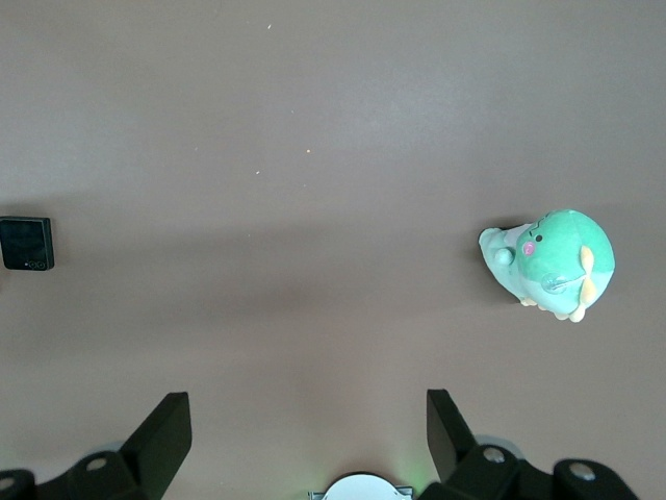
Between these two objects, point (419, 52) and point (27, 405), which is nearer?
point (419, 52)

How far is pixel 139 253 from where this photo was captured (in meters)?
0.643

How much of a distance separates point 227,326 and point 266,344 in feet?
0.236

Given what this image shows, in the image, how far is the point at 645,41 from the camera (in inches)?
21.68

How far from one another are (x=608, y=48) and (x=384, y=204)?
0.375 metres

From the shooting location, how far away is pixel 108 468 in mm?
102

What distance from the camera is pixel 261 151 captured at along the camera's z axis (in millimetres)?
601

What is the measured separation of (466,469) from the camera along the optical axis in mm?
100

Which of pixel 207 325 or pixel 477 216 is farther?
pixel 207 325

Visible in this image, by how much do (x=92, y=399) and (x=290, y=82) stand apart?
0.639 metres

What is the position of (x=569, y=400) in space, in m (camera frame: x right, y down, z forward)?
(0.399, 0.254, 0.680)

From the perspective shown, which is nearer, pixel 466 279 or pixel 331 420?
pixel 466 279

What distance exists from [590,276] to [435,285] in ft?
0.764

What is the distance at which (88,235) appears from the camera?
2.096 feet

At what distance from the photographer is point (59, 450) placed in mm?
736

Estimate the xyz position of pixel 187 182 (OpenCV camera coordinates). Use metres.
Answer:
(-0.226, -0.105, 0.615)

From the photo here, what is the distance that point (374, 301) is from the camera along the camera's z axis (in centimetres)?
65.0

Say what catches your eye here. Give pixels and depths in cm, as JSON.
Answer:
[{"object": "green toy dinosaur", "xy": [553, 261], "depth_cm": 46.0}, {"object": "phone", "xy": [27, 244], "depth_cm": 63.0}]
